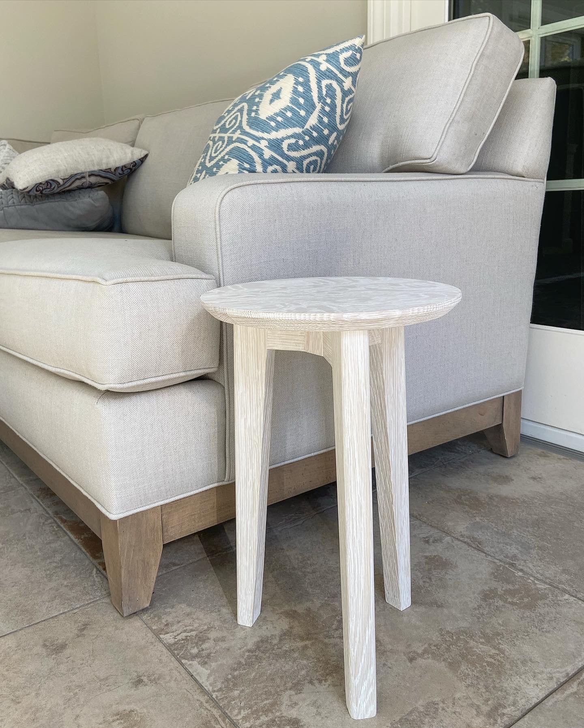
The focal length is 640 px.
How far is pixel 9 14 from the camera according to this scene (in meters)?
2.88

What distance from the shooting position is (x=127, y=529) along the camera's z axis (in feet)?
2.97

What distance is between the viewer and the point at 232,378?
96cm

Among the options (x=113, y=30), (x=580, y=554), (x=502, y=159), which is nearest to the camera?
(x=580, y=554)

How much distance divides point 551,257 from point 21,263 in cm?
114

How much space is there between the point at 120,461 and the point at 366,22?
1.57 m

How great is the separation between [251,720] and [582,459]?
3.32 feet

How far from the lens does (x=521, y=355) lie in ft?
4.60

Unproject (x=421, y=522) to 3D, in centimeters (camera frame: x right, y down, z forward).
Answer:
(24, 29, 118)

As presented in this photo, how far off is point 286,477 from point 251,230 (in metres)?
0.41

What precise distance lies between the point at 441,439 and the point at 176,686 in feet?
2.40

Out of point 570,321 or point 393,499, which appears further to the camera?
point 570,321

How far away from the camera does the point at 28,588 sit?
1004 millimetres

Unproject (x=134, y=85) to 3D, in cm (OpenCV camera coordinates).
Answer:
(-74, -129, 299)

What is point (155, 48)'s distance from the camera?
280cm

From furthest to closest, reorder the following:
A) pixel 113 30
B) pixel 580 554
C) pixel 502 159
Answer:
pixel 113 30 → pixel 502 159 → pixel 580 554

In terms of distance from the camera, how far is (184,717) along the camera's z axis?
742 mm

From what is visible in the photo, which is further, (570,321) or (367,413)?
(570,321)

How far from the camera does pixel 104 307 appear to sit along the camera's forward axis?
83 cm

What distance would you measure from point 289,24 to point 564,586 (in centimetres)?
190

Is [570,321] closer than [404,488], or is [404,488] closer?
[404,488]

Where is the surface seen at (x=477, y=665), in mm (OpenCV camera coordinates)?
(233, 379, 809)

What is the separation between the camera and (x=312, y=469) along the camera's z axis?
1.10 m
